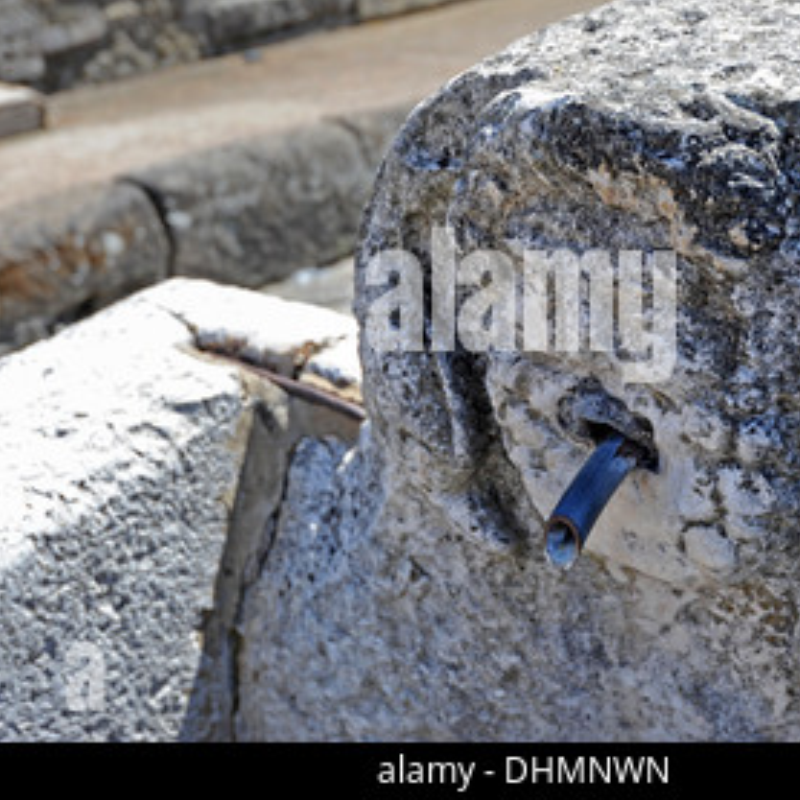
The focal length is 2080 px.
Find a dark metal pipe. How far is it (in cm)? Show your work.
Pixel: (588, 499)
Opposite edges: (551, 562), (625, 438)
Apparent size = sqrt((625 - 551)^2 + (562 - 438)^2) = 144 px
Physical size ≈ 7.0 cm
Depth = focal length * physical size / apparent size = 2080 * 7.0 / 144 = 101.1 cm
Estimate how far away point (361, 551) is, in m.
1.17
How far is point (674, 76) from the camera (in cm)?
99.4
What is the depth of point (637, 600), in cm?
108.6
